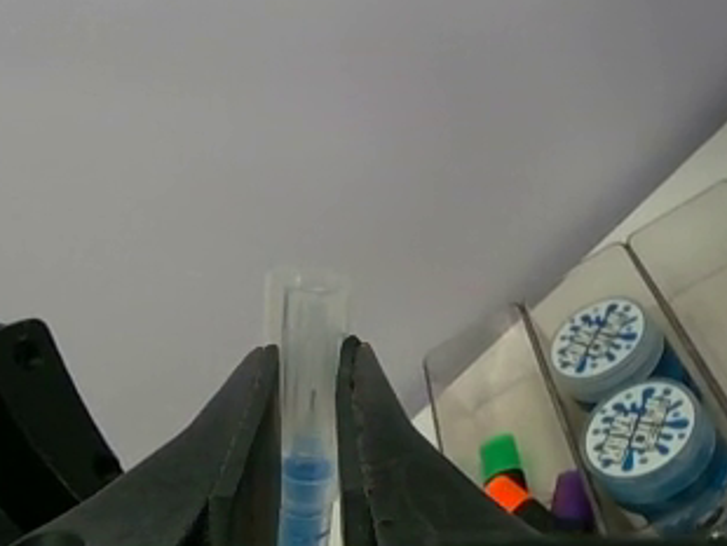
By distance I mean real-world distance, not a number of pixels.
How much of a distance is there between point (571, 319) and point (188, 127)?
0.895ft

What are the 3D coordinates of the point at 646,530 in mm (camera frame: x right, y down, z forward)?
(130, 118, 430)

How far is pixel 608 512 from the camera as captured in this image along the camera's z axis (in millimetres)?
470

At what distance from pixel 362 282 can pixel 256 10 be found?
0.208m

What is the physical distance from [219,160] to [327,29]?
11.5 centimetres

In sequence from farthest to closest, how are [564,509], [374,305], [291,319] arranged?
[374,305]
[564,509]
[291,319]

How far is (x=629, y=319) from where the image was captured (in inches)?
20.72

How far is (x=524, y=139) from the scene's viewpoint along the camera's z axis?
700 millimetres

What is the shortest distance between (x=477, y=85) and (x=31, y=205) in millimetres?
321

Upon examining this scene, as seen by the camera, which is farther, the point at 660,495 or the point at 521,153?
the point at 521,153

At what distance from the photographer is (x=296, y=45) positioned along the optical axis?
61.7 cm

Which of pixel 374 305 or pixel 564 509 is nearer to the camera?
pixel 564 509

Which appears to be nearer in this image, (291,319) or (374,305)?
(291,319)

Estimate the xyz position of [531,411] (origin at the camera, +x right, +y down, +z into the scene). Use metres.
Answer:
(0.111, 0.092, 0.621)

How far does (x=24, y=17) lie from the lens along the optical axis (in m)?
0.550

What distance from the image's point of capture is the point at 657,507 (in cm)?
45.0

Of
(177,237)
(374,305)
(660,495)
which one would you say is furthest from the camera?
(374,305)

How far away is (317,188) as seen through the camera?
65.1 cm

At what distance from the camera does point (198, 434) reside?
0.107m

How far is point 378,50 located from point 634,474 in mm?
338

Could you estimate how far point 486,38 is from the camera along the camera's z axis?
2.187 ft

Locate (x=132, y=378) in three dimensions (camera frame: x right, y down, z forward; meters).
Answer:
(-0.160, 0.073, 0.639)

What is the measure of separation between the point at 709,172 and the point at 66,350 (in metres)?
0.486
